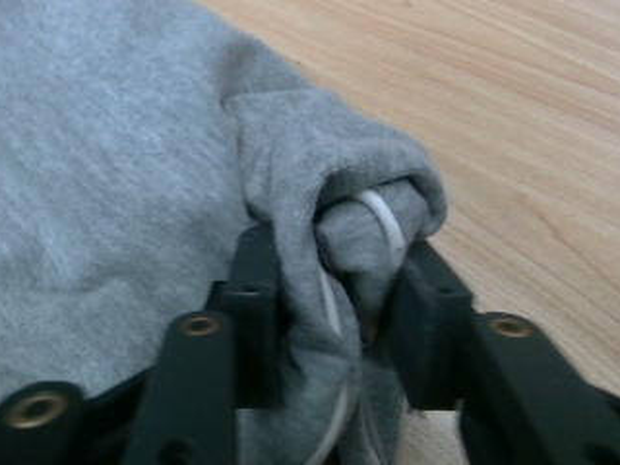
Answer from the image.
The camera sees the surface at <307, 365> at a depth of 7.9 centimeters.
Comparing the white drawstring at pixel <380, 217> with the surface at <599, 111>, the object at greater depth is the surface at <599, 111>.
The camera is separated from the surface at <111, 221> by 9.8 centimeters.
